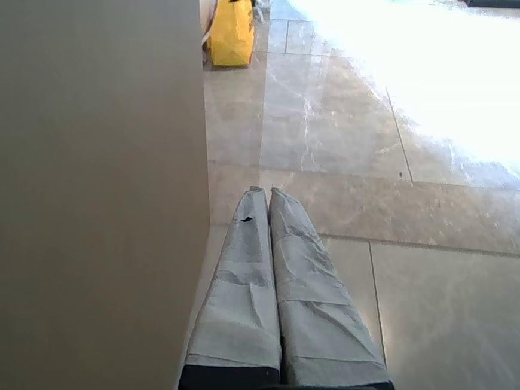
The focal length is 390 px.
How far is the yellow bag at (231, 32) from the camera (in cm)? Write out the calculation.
Physical span ≈ 18.7 cm
Endpoints: (210, 32), (254, 32)
Span in pixels = 254 - 210 = 44 px
Distance from the camera = focal length · physical span / span in pixels = 390 · 18.7 / 44 = 165.8 cm
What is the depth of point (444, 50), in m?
1.796
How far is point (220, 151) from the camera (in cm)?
125.0
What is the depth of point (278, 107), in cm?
143.5
